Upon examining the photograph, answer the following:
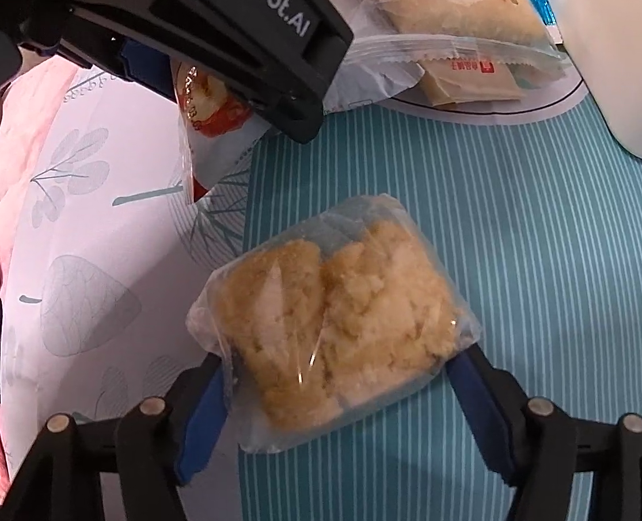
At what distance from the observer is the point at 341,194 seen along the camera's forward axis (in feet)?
0.497

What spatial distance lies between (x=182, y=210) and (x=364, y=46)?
114 millimetres

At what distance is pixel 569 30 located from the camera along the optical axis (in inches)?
5.14

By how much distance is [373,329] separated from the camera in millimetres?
103

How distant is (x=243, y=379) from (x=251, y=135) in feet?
0.283

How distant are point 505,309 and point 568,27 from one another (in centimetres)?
16.8

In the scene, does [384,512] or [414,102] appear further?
[414,102]

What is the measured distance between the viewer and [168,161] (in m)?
0.176

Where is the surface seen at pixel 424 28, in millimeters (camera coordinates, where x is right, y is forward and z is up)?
(40, 112, 92)

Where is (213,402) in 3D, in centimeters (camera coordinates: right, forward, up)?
(-3.2, 9.4, -4.2)

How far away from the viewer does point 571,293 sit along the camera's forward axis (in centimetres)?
12.1

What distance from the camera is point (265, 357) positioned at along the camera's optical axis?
104mm

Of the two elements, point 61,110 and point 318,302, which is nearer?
point 318,302

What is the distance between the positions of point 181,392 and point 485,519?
12.6 cm

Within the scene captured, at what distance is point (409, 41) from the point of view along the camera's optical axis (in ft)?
0.368

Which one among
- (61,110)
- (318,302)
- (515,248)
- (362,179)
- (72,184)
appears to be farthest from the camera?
(61,110)

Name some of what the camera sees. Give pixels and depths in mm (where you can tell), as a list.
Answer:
- packet (212,117): 113 mm
- white plastic basket (632,19)
- teal striped cloth (546,249): 128 mm
- clear-wrapped crumbly cake (332,335)

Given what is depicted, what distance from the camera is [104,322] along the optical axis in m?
0.157
